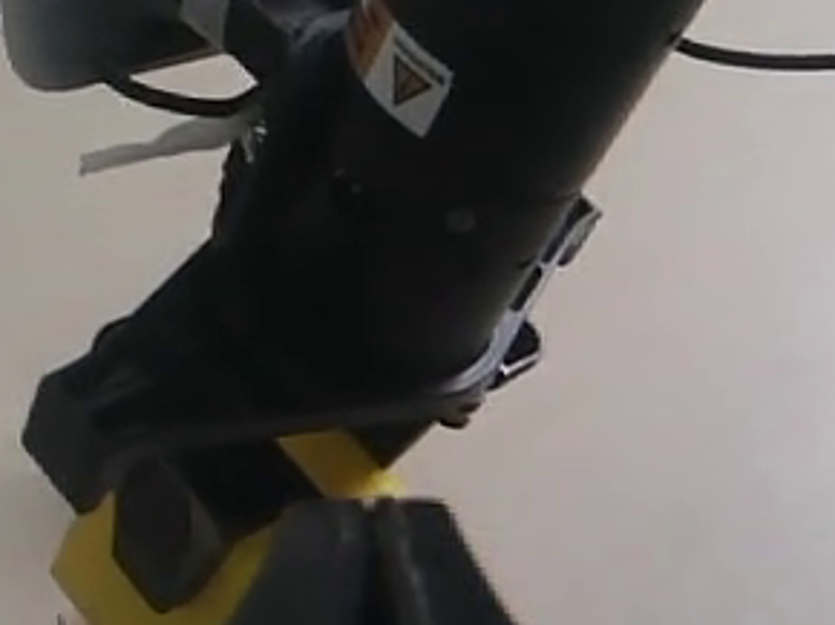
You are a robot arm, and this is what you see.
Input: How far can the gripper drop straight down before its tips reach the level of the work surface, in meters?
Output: 0.348 meters
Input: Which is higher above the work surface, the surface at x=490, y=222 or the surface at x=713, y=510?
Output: the surface at x=490, y=222
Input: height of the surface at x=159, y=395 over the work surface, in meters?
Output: 0.215 meters
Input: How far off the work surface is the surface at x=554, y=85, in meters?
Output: 0.294 meters
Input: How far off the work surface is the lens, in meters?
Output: 0.453 meters
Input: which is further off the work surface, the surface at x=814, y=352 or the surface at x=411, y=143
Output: the surface at x=411, y=143
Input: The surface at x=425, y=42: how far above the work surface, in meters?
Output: 0.296 meters
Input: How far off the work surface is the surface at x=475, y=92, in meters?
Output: 0.290 meters
